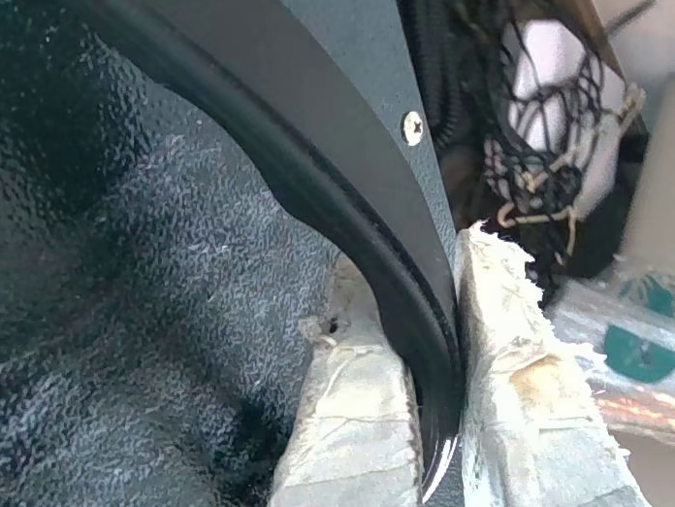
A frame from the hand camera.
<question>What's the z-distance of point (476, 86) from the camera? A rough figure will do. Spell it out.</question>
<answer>Seven hundred forty-seven millimetres</answer>
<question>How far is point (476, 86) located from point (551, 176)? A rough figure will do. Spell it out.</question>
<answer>One hundred seventy-four millimetres</answer>
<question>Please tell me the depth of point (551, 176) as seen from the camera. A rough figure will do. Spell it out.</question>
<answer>Eight hundred thirty-one millimetres</answer>
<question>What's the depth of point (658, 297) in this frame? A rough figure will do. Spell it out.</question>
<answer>Seven hundred forty-seven millimetres</answer>
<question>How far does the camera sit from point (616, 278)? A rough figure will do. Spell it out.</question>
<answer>Eight hundred eight millimetres</answer>
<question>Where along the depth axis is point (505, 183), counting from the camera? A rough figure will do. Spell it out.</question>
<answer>Seven hundred ninety-three millimetres</answer>
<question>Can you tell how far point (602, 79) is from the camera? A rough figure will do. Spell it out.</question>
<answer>Nine hundred three millimetres</answer>
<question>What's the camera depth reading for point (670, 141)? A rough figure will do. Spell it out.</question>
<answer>Eight hundred seventy-two millimetres</answer>
